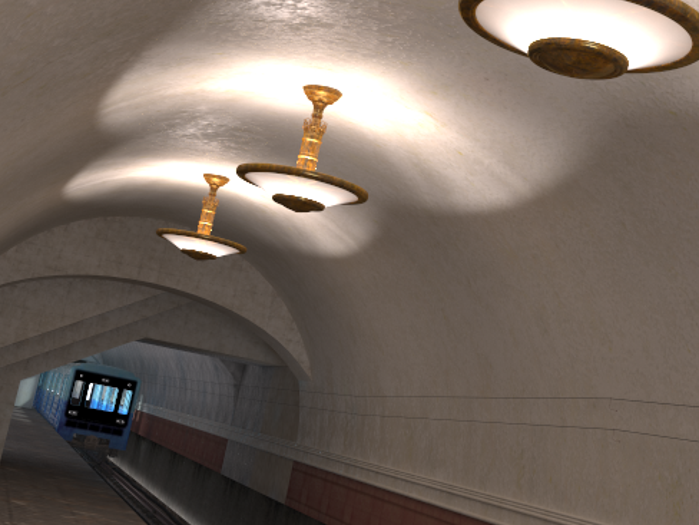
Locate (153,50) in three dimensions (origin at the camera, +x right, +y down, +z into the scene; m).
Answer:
(-1.22, -1.32, 7.98)

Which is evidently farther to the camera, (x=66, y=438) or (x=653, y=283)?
(x=66, y=438)

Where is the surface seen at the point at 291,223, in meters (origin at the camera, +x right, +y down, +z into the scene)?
(-0.69, -0.48, 15.30)

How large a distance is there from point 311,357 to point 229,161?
633 centimetres

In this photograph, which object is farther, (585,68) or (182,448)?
(182,448)

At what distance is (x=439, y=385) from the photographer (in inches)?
541

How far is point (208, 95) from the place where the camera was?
10026 millimetres

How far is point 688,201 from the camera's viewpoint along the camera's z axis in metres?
7.74

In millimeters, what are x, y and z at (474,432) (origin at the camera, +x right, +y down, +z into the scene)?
(1256, 1688, 12766)

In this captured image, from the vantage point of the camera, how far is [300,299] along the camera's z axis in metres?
18.2

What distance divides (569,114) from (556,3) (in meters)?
3.49

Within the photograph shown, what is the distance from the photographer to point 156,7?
6.81 m

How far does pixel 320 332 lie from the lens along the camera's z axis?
18.0m

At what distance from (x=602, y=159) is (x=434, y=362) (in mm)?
5797

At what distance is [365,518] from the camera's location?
15.8 m

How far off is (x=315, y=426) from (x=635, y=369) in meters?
10.1

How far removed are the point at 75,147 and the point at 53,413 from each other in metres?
33.5

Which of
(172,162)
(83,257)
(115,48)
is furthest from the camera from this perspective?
(83,257)

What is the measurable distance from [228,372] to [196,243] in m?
12.1

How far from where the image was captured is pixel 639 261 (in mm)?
8747

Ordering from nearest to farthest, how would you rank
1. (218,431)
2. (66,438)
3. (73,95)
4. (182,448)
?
(73,95)
(218,431)
(182,448)
(66,438)

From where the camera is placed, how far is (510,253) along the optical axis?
35.0ft
